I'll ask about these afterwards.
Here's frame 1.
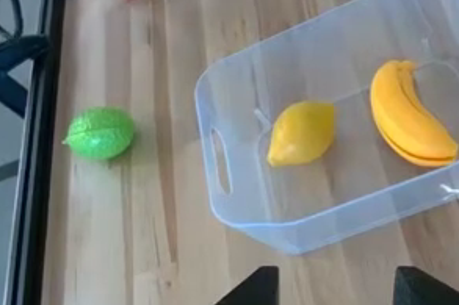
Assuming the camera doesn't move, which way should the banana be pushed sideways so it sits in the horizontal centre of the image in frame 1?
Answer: left
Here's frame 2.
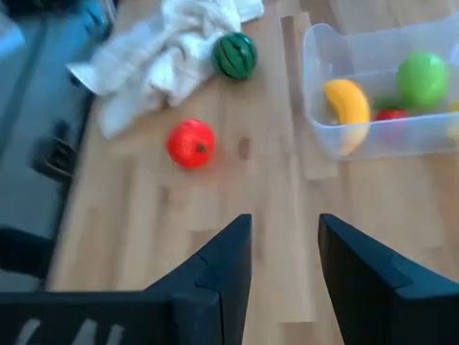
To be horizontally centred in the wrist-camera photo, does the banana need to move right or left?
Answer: left
